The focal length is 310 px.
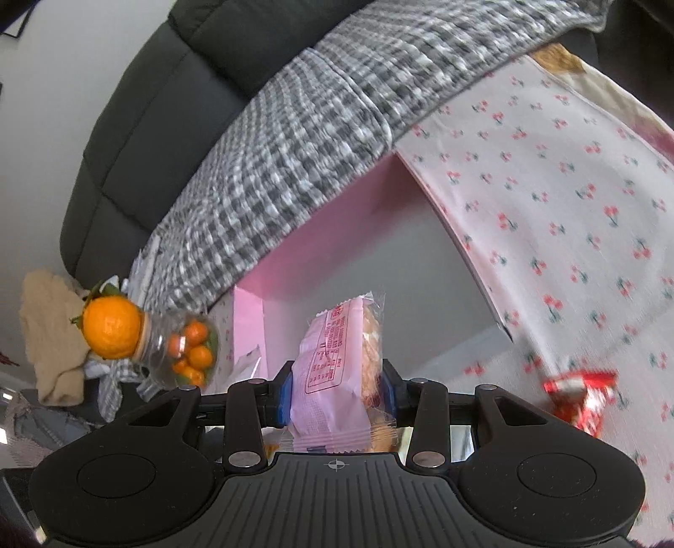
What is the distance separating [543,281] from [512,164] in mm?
114

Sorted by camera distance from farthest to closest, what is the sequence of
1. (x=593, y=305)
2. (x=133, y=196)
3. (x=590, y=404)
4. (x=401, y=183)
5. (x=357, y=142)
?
(x=133, y=196), (x=357, y=142), (x=401, y=183), (x=593, y=305), (x=590, y=404)

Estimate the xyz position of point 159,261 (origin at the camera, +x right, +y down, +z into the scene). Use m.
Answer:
(-0.473, -0.080, 0.735)

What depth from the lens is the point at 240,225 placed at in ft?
1.360

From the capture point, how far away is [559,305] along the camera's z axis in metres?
0.172

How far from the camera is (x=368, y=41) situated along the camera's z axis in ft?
1.265

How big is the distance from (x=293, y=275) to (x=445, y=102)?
0.269m

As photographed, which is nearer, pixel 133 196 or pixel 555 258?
pixel 555 258

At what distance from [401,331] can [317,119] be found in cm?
27.6

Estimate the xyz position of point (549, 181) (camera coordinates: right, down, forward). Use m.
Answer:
(0.171, -0.089, 0.200)

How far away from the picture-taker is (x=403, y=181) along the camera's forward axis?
0.294 metres

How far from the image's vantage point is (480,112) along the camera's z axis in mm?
267

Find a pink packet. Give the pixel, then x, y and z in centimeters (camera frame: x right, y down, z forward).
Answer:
(337, 371), at (0.0, 2.9, 11.3)

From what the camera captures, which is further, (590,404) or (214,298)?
(214,298)

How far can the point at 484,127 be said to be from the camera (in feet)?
0.857

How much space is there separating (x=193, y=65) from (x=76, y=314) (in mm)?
904

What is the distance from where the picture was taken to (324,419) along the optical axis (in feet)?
0.339

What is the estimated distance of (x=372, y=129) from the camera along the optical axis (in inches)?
12.41
